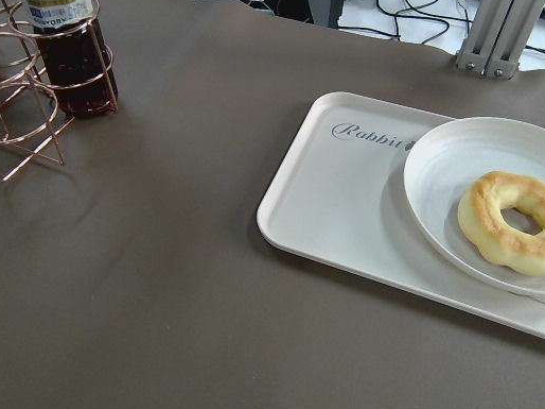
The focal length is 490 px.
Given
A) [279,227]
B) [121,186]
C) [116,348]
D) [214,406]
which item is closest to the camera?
[214,406]

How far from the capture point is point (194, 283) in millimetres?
409

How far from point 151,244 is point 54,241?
0.283 feet

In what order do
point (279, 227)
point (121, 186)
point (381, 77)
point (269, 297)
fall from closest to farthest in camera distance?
point (269, 297) < point (279, 227) < point (121, 186) < point (381, 77)

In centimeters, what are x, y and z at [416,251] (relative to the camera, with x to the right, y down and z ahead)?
(12.4, 4.0, 42.8)

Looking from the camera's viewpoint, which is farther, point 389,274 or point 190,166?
point 190,166

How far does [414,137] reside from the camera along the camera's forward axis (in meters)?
0.518

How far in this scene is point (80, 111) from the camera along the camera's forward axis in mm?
519

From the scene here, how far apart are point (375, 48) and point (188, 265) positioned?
0.382m

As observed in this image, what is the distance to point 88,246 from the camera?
1.407ft

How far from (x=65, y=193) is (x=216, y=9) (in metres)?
0.354

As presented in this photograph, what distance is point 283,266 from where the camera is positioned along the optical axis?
42.0cm

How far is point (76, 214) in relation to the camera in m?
0.451

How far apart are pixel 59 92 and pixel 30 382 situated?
28.8cm

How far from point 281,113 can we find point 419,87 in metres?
0.168

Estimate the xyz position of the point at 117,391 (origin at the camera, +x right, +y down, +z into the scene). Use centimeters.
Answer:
(-11.1, 13.4, 35.3)

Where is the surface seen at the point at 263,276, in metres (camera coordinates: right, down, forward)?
(-0.008, 0.060, 0.413)

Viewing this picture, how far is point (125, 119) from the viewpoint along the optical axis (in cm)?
53.4

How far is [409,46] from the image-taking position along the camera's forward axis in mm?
623

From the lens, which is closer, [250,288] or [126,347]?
[126,347]

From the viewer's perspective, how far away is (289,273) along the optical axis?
1.365ft

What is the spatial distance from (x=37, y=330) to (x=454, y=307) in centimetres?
32.6

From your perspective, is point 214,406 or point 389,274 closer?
point 214,406
